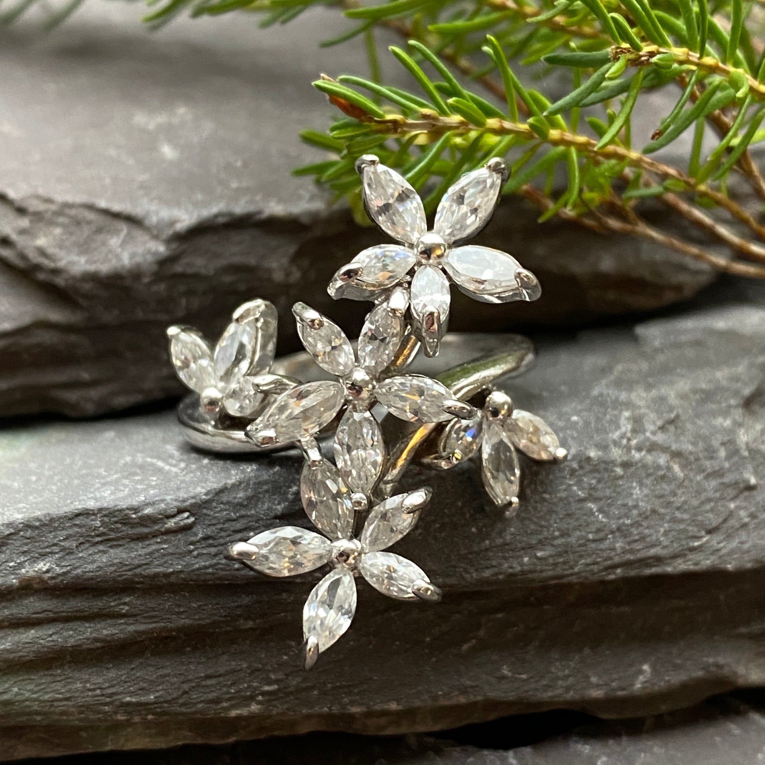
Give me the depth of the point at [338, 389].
Approx. 6.3cm
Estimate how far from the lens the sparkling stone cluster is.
Approx. 6.3cm
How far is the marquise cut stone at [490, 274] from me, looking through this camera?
Approx. 6.1cm
